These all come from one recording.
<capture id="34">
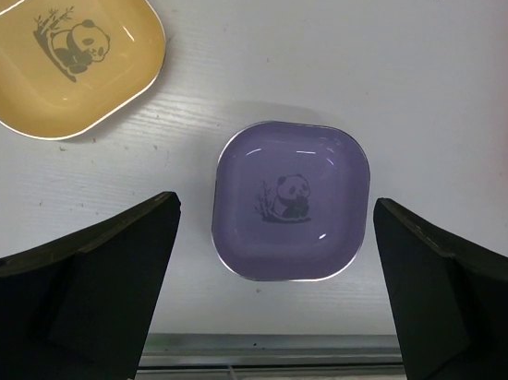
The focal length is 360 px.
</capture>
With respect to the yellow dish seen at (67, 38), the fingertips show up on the right side of the frame.
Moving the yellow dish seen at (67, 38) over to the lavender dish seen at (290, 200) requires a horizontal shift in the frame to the right.
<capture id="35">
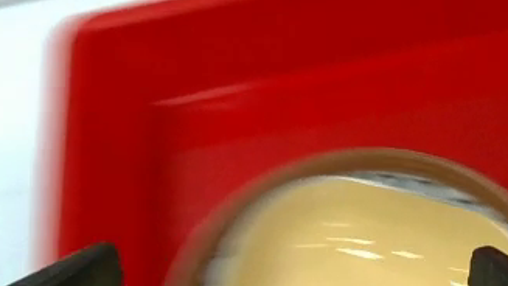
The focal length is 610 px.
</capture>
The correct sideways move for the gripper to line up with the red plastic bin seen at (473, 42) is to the right.
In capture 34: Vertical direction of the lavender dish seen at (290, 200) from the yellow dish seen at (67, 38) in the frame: down
